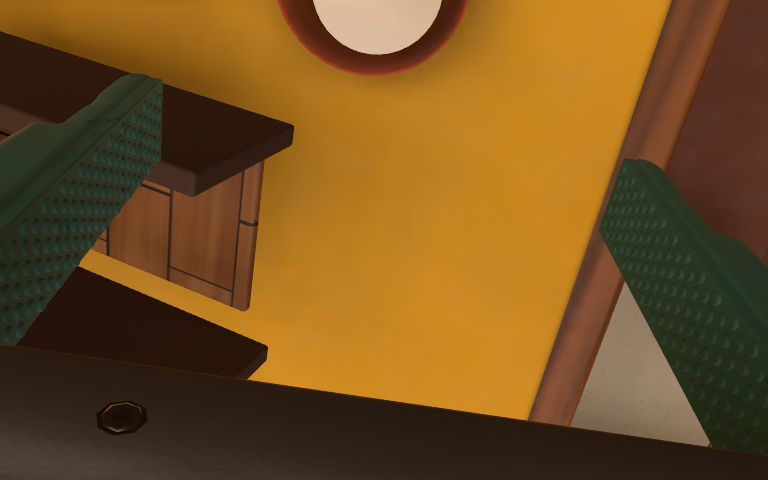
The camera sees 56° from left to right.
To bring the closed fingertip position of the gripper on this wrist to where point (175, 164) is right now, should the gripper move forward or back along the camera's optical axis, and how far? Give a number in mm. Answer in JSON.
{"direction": "forward", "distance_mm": 97}

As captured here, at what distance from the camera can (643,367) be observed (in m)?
1.30

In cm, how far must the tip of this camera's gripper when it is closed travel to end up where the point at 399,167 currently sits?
34.7

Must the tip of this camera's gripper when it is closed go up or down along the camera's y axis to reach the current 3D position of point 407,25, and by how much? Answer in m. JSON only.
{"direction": "up", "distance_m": 0.104}

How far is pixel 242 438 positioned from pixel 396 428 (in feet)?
0.05

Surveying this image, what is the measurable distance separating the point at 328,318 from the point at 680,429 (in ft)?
3.29

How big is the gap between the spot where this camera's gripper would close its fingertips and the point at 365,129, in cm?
33.7

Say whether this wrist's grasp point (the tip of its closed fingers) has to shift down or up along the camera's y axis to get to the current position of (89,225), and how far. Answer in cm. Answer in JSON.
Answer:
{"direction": "down", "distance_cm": 2.0}

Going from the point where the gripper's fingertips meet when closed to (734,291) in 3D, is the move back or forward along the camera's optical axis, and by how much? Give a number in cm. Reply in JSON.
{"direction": "back", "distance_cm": 6.4}

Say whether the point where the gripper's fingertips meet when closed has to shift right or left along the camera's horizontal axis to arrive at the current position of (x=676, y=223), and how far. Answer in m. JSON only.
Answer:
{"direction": "right", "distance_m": 0.066}

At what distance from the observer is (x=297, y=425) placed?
2.93 inches

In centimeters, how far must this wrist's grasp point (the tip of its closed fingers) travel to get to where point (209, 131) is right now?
16.2

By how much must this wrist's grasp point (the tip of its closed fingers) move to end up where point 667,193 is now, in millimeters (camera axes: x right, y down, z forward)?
(70, 12, -23)

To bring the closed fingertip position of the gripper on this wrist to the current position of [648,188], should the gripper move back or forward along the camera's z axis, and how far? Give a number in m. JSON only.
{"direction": "back", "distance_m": 0.021}

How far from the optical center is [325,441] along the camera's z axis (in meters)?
0.07

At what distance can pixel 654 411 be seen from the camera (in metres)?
1.35

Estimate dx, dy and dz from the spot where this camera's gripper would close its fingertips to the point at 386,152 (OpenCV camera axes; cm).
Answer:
(0.0, -4.2, 34.0)

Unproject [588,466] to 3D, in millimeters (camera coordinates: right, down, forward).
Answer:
(21, 24, 76)

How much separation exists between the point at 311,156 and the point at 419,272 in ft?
0.43

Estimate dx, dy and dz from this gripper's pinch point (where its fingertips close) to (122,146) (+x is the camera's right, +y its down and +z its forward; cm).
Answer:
(-6.3, 0.1, -3.7)
